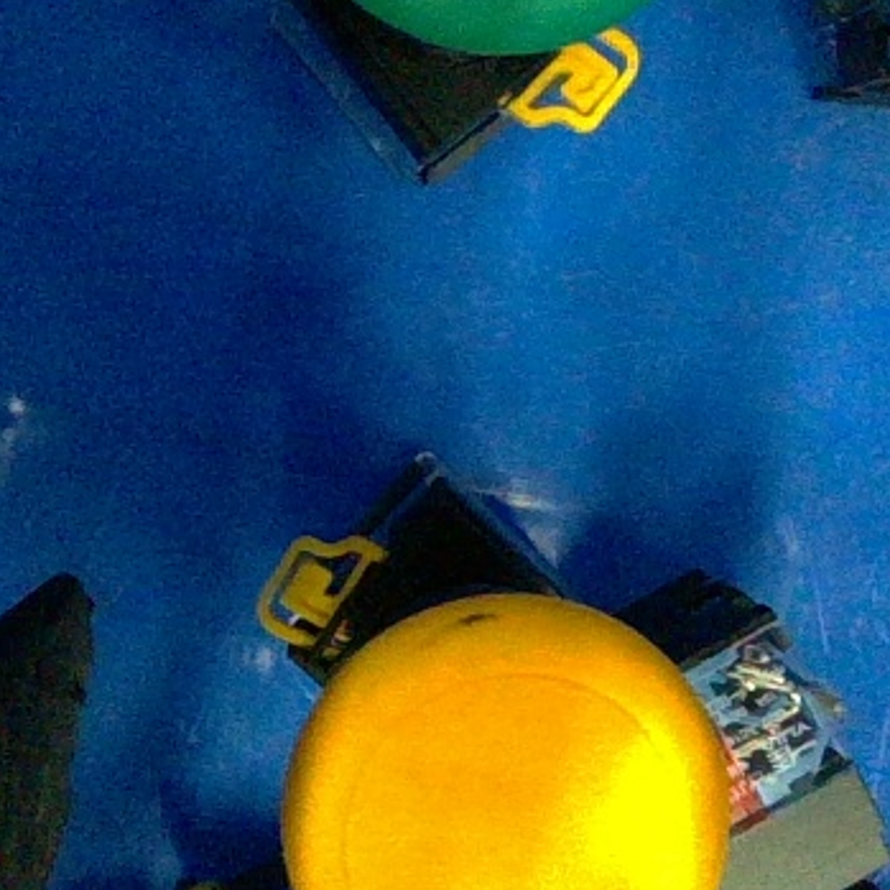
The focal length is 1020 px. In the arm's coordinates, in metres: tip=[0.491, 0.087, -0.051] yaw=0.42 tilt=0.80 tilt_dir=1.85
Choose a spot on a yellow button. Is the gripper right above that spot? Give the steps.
Yellow button: at (503, 796)
Spot straight below the gripper: (493, 601)
Offset right in the picture: about -0.003 m
Offset up in the picture: about -0.016 m
Picture right, in the arm's axes = (cos(yaw), sin(yaw)) = (cos(0.42), sin(0.42)) = (0.913, 0.408)
Picture up, in the arm's axes = (-sin(yaw), cos(yaw)) = (-0.408, 0.913)
Move = offset right * picture right + offset up * picture up = -0.003 * (0.913, 0.408) + (-0.016) * (-0.408, 0.913) = (0.004, -0.016) m
Goal = tip + move = (0.491, 0.087) + (0.004, -0.016) = (0.495, 0.071) m
Length of the move = sqrt(0.004^2 + (-0.016)^2) = 0.016 m
Lined up (within 0.02 m)? 0.016 < 0.02, so yes
